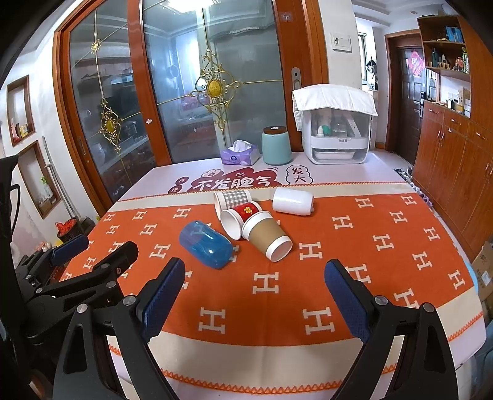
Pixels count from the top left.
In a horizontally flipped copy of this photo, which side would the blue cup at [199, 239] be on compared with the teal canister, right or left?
Right
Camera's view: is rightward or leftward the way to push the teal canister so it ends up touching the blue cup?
Leftward
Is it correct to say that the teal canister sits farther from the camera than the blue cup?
Yes
